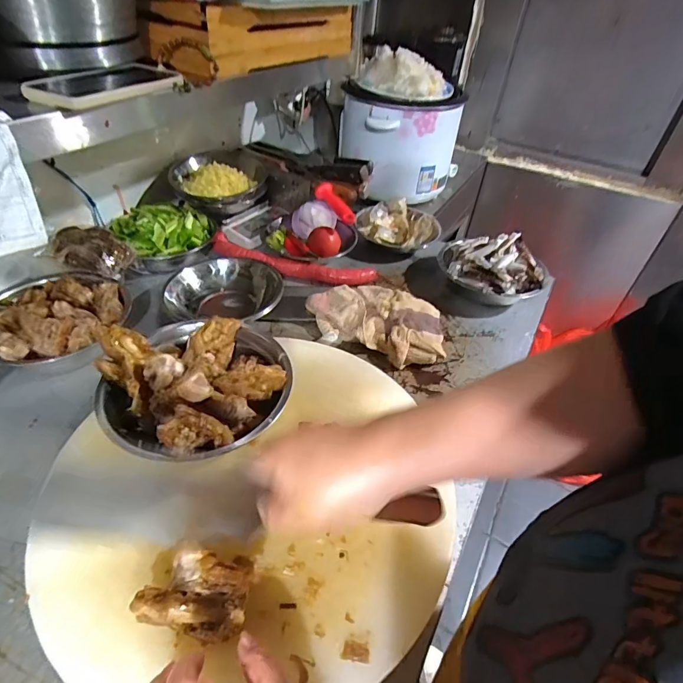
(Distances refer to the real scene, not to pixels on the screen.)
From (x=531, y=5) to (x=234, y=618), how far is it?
1514 millimetres

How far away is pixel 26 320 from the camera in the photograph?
0.55 metres

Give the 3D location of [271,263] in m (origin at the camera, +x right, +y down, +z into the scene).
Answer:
(-0.134, -0.149, 0.790)

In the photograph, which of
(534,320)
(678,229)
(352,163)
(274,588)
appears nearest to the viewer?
(274,588)

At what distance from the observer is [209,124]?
0.90 meters

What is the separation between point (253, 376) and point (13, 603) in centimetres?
29.9

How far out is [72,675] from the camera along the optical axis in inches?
12.39

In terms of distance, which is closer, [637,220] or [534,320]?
[534,320]

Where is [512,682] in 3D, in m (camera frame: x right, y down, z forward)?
(0.089, 0.177, 0.214)

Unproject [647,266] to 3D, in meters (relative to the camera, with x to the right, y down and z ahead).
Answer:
(0.989, -0.243, 1.333)

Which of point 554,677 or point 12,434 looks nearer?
point 554,677

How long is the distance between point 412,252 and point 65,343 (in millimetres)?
650

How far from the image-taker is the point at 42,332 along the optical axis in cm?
54.0

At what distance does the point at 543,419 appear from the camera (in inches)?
10.09

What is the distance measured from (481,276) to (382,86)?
0.52 m

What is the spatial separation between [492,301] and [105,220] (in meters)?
0.76

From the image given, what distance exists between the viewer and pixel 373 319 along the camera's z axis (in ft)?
2.14

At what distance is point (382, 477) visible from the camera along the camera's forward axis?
0.25 metres

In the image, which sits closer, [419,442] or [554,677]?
[554,677]

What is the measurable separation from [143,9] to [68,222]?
36.2 cm

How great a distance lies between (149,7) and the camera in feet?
1.81

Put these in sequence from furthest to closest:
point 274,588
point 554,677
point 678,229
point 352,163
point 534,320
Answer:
point 678,229 → point 352,163 → point 534,320 → point 274,588 → point 554,677

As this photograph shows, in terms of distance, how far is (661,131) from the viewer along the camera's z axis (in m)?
1.16
